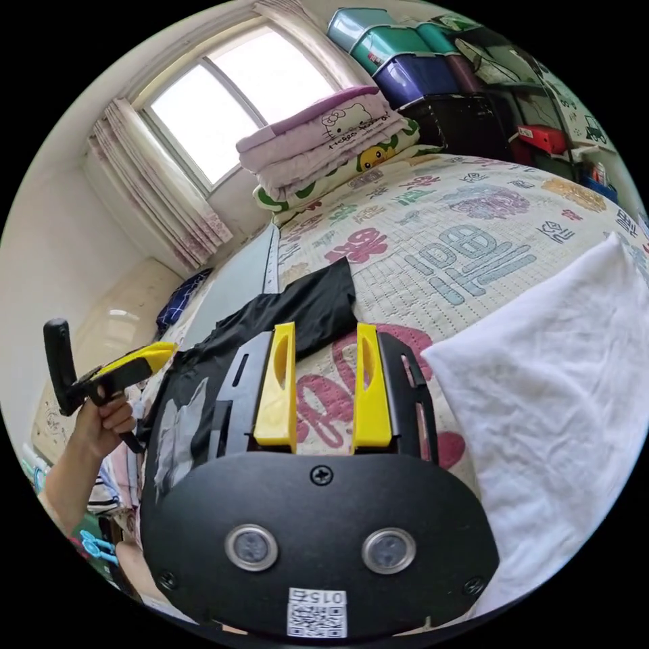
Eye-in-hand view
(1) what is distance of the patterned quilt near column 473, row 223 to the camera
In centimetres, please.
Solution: about 23.3 cm
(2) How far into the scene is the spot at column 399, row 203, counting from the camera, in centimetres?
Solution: about 40.0 cm
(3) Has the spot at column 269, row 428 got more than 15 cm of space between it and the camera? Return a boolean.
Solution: false
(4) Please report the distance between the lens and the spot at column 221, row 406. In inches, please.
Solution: about 2.7 in
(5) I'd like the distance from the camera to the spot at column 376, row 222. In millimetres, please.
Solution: about 393 mm
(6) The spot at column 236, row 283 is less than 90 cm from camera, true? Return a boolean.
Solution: true
